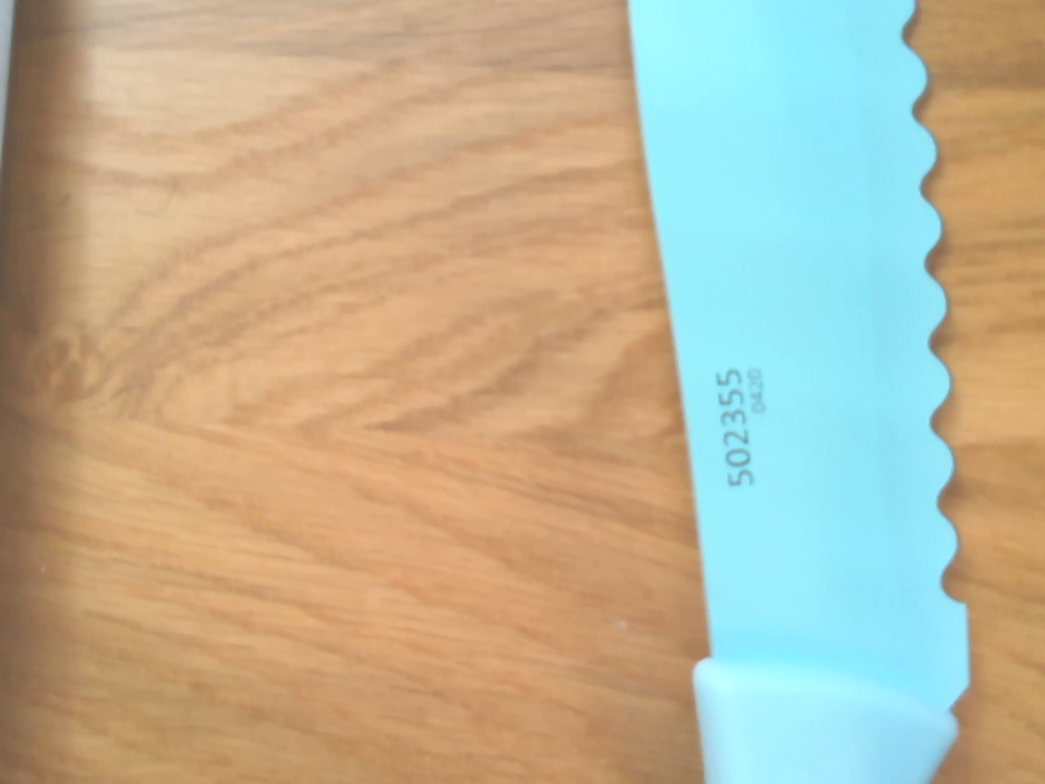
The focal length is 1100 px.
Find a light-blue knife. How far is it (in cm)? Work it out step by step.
Pixel: (797, 314)
Edges: (677, 357), (932, 333)
Size in pixels = √((932 − 677)² + (357 − 333)²) = 256 px
Actual size ≈ 3.2 cm
Depth = focal length × actual size / size in pixels = 1100 × 3.2 / 256 = 13.8 cm
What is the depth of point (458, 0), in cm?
14.3
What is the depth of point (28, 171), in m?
0.141
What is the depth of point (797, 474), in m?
0.136
